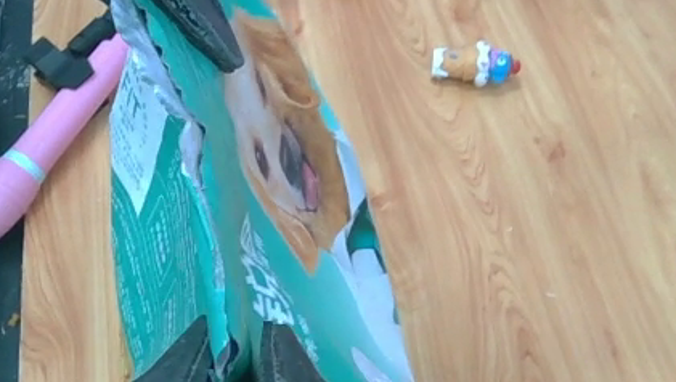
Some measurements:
**Depth estimate for the spot at pixel (95, 85), please. Give it in millimetres. No need to be exact.**
570 millimeters

**From this vantage point, how far off is the spot at pixel (39, 207) (millimetres)? No need to be exact.**
543 millimeters

**What is the distance between the camera and the spot at pixel (424, 241) (millimetres)? No need to be exact.**
570 millimeters

